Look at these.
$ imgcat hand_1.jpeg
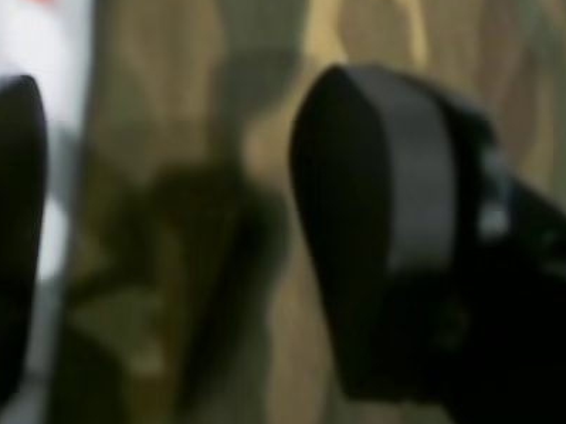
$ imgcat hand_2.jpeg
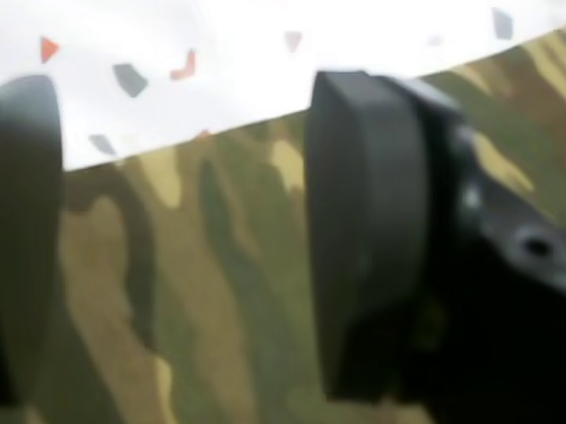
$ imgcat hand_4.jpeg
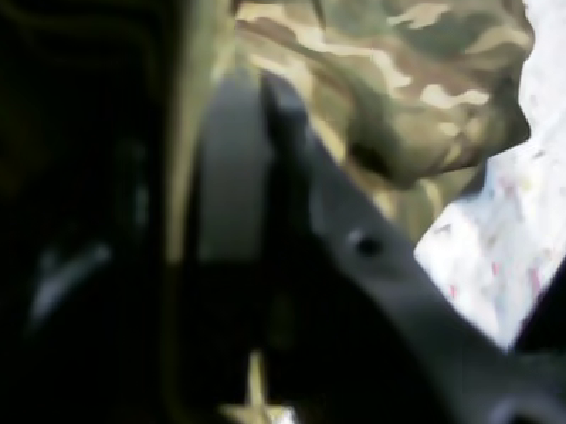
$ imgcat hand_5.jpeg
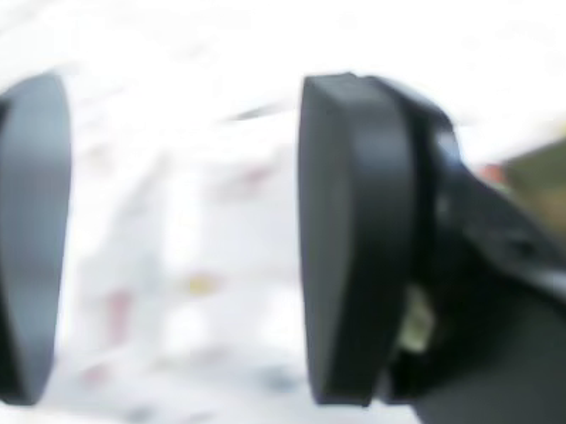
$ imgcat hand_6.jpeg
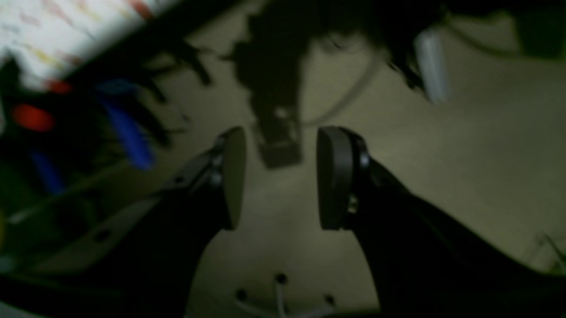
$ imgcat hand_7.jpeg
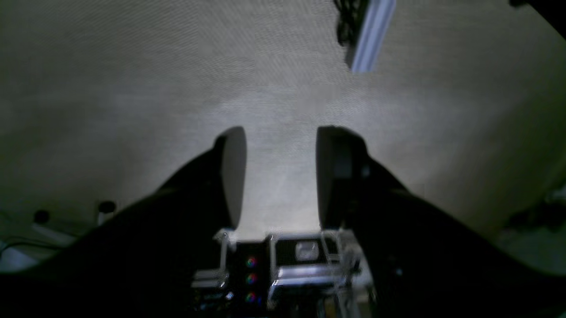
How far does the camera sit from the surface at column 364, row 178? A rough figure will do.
8 cm or so.

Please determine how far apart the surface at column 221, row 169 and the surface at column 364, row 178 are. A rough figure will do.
Close to 5 cm.

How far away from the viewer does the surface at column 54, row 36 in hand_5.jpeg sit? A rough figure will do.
I'd say 30 cm.

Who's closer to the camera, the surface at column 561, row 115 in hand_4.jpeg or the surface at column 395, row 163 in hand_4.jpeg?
Going with the surface at column 395, row 163 in hand_4.jpeg.

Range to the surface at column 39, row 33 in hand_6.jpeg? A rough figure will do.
Depth: 18 cm.

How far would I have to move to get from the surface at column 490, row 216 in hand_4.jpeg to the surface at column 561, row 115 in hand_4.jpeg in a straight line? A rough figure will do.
Estimated: 13 cm.

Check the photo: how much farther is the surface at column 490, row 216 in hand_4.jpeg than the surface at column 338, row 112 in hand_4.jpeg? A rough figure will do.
Estimated 14 cm.

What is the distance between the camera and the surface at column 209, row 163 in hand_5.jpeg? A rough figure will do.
I'd say 27 cm.

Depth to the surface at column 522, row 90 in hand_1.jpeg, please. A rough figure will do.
Estimated at 15 cm.

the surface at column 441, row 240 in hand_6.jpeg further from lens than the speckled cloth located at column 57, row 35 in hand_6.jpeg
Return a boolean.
false

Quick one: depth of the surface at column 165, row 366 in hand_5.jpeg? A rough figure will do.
26 cm, roughly.

